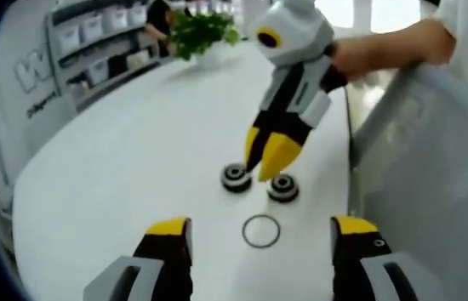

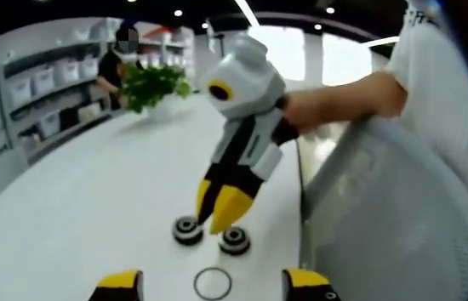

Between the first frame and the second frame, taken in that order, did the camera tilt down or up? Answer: Up.
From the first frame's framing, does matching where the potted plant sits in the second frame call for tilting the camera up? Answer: Yes.
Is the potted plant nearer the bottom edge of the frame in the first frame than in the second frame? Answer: No.
